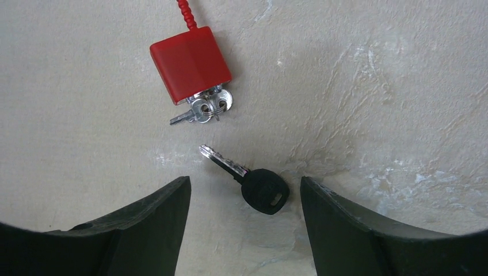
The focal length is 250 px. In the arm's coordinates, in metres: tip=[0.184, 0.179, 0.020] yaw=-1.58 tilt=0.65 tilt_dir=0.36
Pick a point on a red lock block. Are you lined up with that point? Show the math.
Red lock block: at (192, 67)
Where the gripper would land if it went straight down: (248, 181)
Error right in the picture ≈ -0.024 m
Error up in the picture ≈ 0.067 m
Picture right, in the arm's axes = (cos(yaw), sin(yaw)) = (cos(-1.58), sin(-1.58)) = (-0.009, -1.000)
Picture up, in the arm's axes = (-sin(yaw), cos(yaw)) = (1.000, -0.009)
Move = error right * picture right + error up * picture up = -0.024 * (-0.009, -1.000) + 0.067 * (1.000, -0.009) = (0.067, 0.023) m
Goal = tip + move = (0.184, 0.179) + (0.067, 0.023) = (0.251, 0.202) m
Distance to move = sqrt(0.067^2 + 0.023^2) = 0.071 m
Lined up (within 0.02 m)? 0.071 >= 0.02, so no
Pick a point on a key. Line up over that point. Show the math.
Key: at (265, 189)
Where the gripper would land if it went straight down: (248, 181)
Error right in the picture ≈ 0.011 m
Error up in the picture ≈ -0.004 m
Picture right, in the arm's axes = (cos(yaw), sin(yaw)) = (cos(-1.58), sin(-1.58)) = (-0.009, -1.000)
Picture up, in the arm's axes = (-sin(yaw), cos(yaw)) = (1.000, -0.009)
Move = error right * picture right + error up * picture up = 0.011 * (-0.009, -1.000) + (-0.004) * (1.000, -0.009) = (-0.004, -0.011) m
Goal = tip + move = (0.184, 0.179) + (-0.004, -0.011) = (0.180, 0.168) m
Distance to move = sqrt((-0.004)^2 + (-0.011)^2) = 0.012 m
Already lined up (within 0.02 m)? 0.012 < 0.02, so yes
